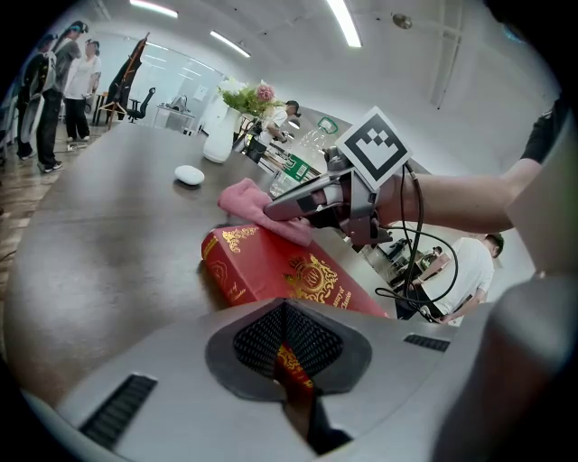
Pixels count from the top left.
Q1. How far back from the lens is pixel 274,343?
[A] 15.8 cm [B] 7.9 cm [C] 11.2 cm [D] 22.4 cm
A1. B

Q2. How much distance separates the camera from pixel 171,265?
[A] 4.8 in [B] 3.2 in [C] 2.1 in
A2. A

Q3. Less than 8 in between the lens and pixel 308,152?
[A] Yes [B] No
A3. B

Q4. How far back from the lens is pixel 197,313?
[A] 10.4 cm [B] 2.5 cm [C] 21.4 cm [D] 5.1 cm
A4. A

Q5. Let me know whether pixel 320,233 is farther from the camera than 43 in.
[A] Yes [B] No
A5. B

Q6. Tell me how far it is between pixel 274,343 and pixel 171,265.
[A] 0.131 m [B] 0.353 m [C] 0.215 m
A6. A

